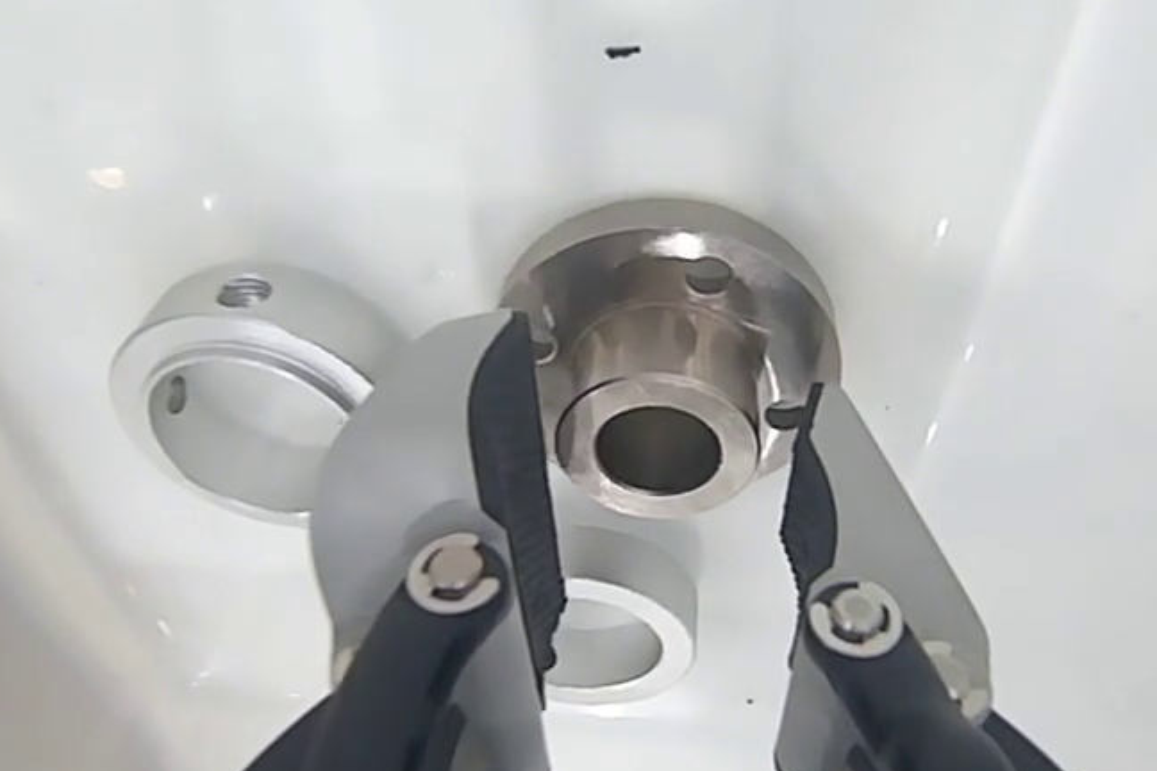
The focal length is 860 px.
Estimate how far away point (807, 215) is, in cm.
12.4
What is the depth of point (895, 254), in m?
0.129
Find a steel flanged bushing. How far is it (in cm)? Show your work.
Pixel: (670, 295)
Edge pixels: (632, 201), (730, 499)
Apparent size = √((730 − 632)² + (499 − 201)²) = 314 px
Actual size ≈ 4.7 cm
Distance = focal length × actual size ÷ apparent size = 860 × 4.7 ÷ 314 = 12.9 cm
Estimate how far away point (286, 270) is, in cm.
13.5
